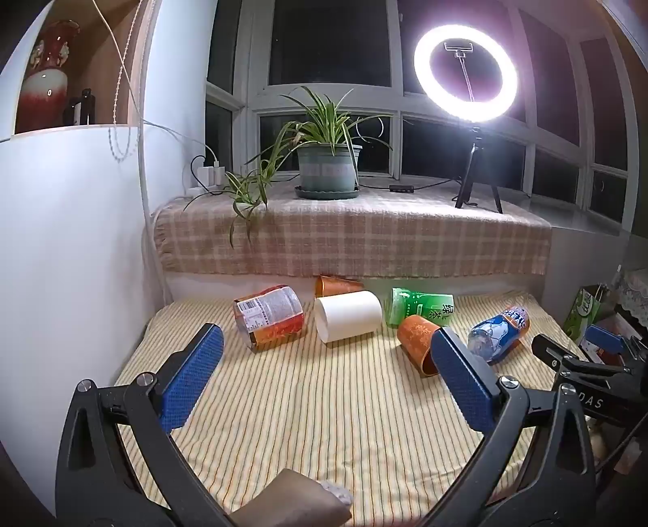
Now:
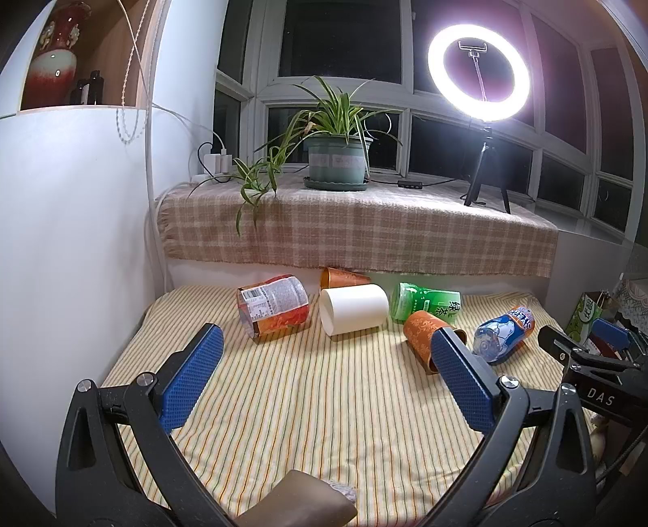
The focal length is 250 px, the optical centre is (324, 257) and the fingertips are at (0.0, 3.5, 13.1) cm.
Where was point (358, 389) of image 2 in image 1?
[354, 394]
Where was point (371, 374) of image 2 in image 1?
[366, 379]
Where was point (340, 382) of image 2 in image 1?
[336, 387]
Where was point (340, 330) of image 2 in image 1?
[335, 337]
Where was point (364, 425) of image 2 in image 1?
[360, 429]
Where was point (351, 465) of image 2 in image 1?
[347, 467]
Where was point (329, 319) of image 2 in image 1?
[324, 326]
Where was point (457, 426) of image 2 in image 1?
[452, 428]
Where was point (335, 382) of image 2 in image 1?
[331, 388]
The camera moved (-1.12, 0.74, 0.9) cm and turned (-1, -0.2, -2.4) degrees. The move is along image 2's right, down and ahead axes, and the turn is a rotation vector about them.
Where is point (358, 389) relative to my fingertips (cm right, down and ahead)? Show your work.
Match in image 1: (354, 394)
Lens distortion: too large to triangulate
Estimated depth ≈ 28.7 cm
Right of the camera ≈ 4.4 cm
Down from the camera ≈ 17.0 cm
Offset = (right, down, depth) − fingertips = (4.4, 17.0, 28.7) − (0.0, 3.5, 13.1) = (4.4, 13.5, 15.6) cm
If I closed now, would that point be between the fingertips? no
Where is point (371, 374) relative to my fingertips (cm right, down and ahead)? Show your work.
Match in image 1: (366, 379)
Lens distortion: small
Without the rotation = (366, 379) rotated by (1, 0.2, 2.4) degrees = (362, 375)
Disparity in x = 362 − 371 = -9 px, too small to triangulate
Estimated depth ≈ 31.0 cm
Right of the camera ≈ 6.3 cm
Down from the camera ≈ 16.0 cm
Offset = (right, down, depth) − fingertips = (6.3, 16.0, 31.0) − (0.0, 3.5, 13.1) = (6.3, 12.5, 17.9) cm
If I closed now, would that point be between the fingertips? no
